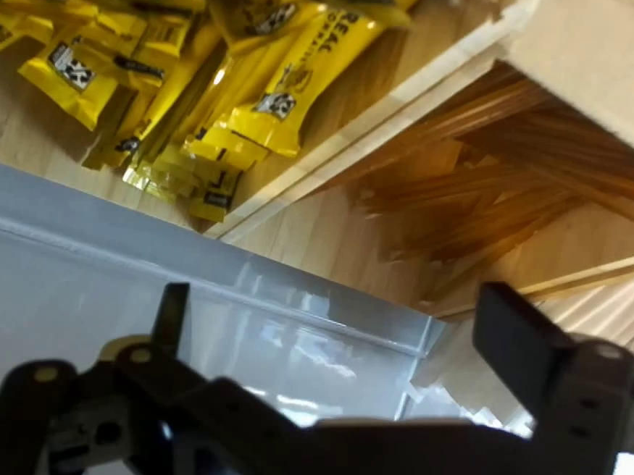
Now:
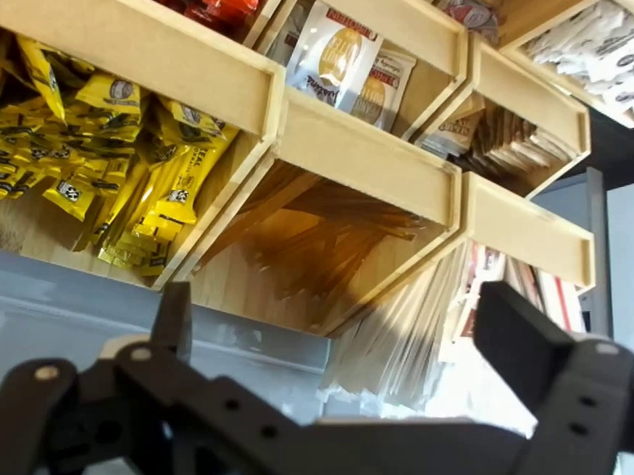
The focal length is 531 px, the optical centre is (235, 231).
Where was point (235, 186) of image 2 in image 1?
[395, 105]
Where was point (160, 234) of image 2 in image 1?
[228, 159]
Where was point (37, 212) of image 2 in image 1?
[24, 91]
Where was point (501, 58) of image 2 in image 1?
out of view
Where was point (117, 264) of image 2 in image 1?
[152, 192]
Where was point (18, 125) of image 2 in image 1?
out of view
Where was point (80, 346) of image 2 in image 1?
[94, 293]
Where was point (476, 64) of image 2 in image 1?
out of view
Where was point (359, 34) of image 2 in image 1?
out of view
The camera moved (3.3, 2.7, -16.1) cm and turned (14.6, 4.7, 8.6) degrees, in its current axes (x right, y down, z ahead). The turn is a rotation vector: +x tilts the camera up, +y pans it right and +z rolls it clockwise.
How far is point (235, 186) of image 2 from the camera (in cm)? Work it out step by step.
Same point in image 1: (395, 105)
Lens distortion: small
With the camera's turn undone = (395, 105) rotated by (-14.6, -4.7, -8.6) degrees = (335, 225)
Disparity in x = 335 - 235 = 100 px
Pixels from centre = 335 - 235 = 100 px
Depth = (focal length × move right - pixels from centre × move ahead) / disparity = (531 × 3.3 - 100 × (-16.1)) / 100 = (1752.3 - (-1610)) / 100 = 3362.3 / 100 = 33.6 cm
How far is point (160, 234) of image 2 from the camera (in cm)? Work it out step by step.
Same point in image 1: (228, 159)
Lens distortion: small
With the camera's turn undone = (228, 159) rotated by (-14.6, -4.7, -8.6) degrees = (184, 300)
Disparity in y = 300 - 234 = 66 px
Pixels from centre = 300 - 231 = 69 px
Depth = (focal length × move down - pixels from centre × move ahead) / disparity = (531 × 2.7 - 69 × (-16.1)) / 66 = (1433.7 - (-1110.9)) / 66 = 2544.6 / 66 = 38.6 cm
